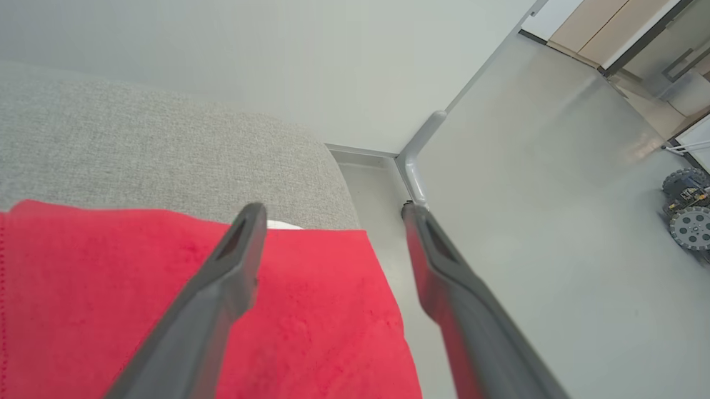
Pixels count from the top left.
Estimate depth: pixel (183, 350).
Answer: Around 64 mm.
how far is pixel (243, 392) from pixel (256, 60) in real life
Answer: It's about 573 mm.
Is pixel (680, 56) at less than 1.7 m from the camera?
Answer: No.
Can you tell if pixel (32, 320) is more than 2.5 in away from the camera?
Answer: Yes.
